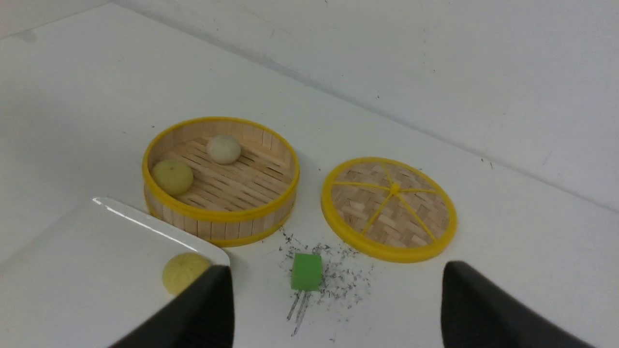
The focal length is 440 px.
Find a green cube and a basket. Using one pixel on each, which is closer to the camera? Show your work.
Green cube: pixel (308, 262), depth ≈ 56.5 cm
Basket: pixel (233, 208), depth ≈ 62.5 cm
Depths: 56.5 < 62.5
Closer: green cube
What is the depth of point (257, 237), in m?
0.615
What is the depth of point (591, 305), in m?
0.631
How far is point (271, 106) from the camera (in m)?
0.877
